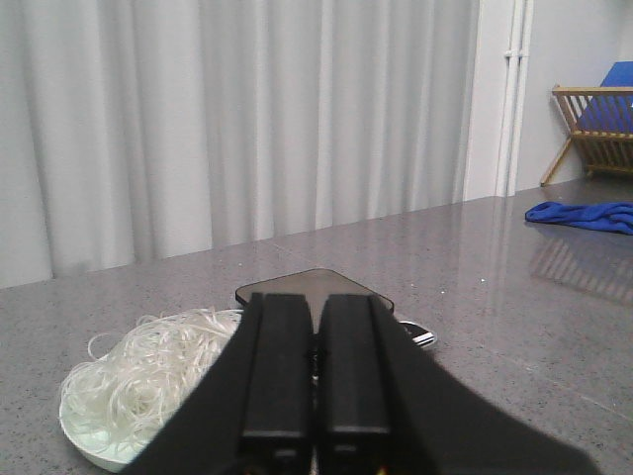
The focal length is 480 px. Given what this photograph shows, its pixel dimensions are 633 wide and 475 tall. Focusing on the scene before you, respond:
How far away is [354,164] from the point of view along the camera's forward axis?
100.4 centimetres

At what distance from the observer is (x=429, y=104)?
1088 millimetres

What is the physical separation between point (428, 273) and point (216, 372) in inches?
25.94

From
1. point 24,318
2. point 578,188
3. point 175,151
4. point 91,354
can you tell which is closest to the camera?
point 91,354

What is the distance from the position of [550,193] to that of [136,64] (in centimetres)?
105.3

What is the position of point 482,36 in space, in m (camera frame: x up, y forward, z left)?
(0.418, 1.139, -0.384)

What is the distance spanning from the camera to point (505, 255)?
2.617 feet

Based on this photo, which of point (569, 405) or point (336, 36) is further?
point (336, 36)

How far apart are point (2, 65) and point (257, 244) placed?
0.443 meters

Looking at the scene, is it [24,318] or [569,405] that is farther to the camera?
[24,318]

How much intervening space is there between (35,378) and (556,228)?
903 millimetres

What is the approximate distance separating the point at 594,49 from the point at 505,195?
1.666ft

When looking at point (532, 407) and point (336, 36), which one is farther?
point (336, 36)

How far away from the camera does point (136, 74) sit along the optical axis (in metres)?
0.742

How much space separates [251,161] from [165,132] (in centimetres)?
15.8

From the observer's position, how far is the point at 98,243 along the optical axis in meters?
0.731

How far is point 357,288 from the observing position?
56.3 cm

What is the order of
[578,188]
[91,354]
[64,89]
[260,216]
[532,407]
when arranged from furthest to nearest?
1. [578,188]
2. [260,216]
3. [64,89]
4. [91,354]
5. [532,407]

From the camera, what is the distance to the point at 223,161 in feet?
2.759

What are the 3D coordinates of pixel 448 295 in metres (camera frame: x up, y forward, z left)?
(-0.105, 0.639, -0.172)

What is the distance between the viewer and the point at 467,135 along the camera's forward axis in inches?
46.48

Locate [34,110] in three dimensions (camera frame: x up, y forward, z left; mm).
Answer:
(143, 665, 385)

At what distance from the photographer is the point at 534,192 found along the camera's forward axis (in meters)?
1.300
